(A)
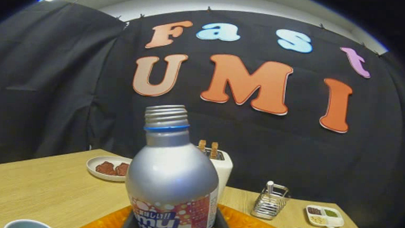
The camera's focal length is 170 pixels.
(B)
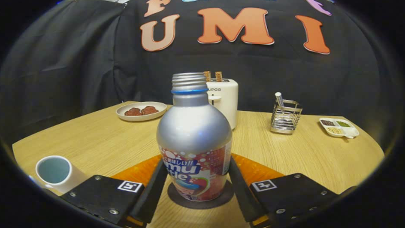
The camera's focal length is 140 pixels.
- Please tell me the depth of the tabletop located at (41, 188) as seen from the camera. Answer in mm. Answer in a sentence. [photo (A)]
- That's 244 mm.
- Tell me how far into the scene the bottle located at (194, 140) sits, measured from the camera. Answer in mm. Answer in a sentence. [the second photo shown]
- It's 97 mm away.
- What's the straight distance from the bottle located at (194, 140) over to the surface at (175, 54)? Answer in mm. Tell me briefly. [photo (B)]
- Around 770 mm, point to point.
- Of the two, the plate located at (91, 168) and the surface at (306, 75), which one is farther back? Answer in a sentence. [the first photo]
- The surface at (306, 75) is more distant.
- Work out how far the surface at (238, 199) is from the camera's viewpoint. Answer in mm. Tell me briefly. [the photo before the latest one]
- Somewhere near 499 mm.
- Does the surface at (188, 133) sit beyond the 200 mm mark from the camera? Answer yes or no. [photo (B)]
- No
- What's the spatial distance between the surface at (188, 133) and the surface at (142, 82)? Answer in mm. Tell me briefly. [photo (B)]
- Roughly 906 mm.
